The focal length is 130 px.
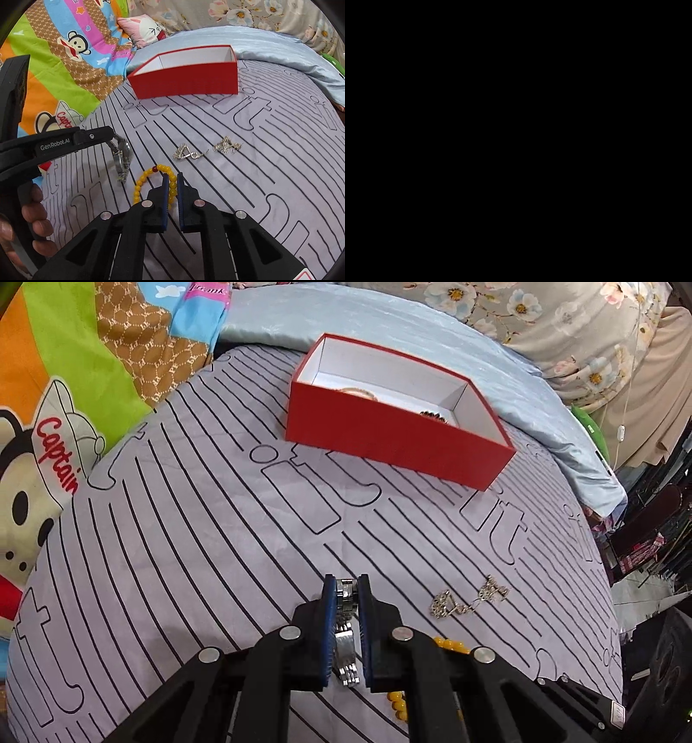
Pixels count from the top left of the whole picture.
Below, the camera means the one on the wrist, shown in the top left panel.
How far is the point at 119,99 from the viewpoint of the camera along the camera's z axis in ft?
1.109

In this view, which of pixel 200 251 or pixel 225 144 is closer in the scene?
pixel 200 251

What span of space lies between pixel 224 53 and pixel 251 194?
363 millimetres

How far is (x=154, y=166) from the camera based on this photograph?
168 millimetres

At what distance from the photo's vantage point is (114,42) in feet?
1.860

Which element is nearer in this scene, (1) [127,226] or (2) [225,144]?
(1) [127,226]

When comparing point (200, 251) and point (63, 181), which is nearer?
point (200, 251)

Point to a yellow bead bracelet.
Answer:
(149, 179)

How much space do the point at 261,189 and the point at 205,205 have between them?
8.9cm

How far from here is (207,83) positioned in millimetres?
220

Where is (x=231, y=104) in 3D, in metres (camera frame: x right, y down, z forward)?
(0.100, -0.069, 0.205)

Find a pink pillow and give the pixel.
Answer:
(146, 30)

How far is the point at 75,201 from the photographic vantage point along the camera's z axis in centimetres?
16.6

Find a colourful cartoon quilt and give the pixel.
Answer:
(65, 64)

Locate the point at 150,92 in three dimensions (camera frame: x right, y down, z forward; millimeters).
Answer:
(-50, -116, 277)

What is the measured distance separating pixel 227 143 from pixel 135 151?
0.440ft

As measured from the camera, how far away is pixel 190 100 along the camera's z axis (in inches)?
9.47

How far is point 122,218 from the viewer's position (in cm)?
6.4

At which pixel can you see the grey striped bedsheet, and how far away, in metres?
(259, 183), 0.119 metres

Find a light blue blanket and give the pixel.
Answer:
(269, 47)

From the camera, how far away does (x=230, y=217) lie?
65 millimetres

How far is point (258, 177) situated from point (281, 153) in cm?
5.1
